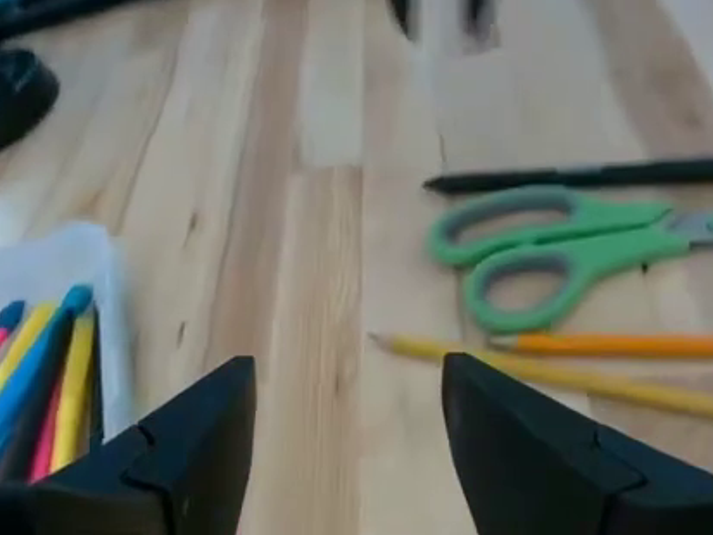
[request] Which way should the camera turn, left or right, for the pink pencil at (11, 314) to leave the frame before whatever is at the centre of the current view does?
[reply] right
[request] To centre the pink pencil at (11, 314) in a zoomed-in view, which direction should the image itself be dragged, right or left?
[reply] right
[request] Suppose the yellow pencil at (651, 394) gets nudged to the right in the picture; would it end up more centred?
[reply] no
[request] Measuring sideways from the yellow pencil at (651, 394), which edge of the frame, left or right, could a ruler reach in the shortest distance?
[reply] right
